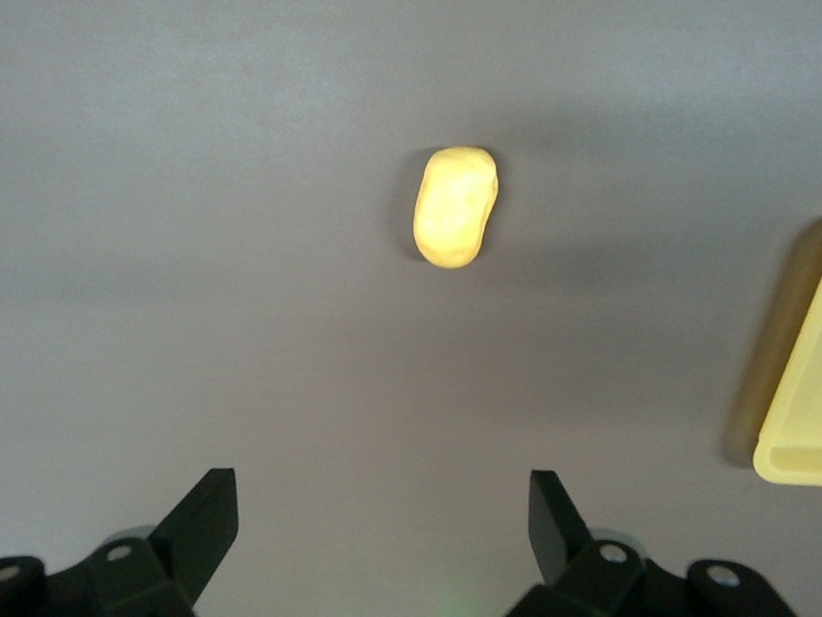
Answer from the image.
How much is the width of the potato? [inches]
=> approximately 2.0 inches
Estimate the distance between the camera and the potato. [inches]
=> approximately 13.3 inches
